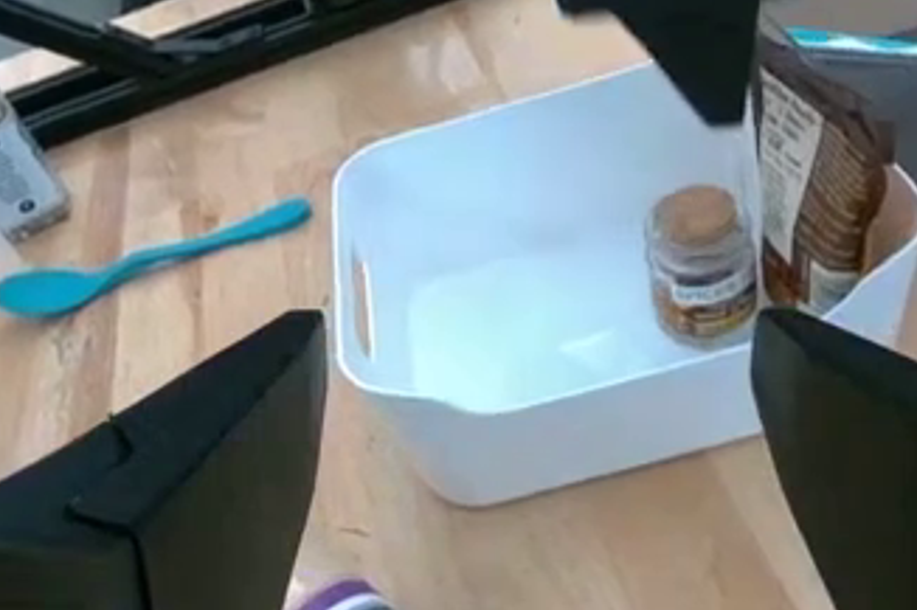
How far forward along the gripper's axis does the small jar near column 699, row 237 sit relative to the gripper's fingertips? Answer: 206 mm
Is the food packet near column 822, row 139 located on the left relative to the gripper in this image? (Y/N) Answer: N
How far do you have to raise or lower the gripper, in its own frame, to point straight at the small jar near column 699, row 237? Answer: 77 mm down
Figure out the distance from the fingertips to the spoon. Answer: 448 mm
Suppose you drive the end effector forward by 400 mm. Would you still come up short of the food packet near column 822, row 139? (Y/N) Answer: N
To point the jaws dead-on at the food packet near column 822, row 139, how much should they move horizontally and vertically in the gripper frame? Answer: 106 mm to the right, 29 mm down
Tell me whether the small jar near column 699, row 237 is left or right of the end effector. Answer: Right
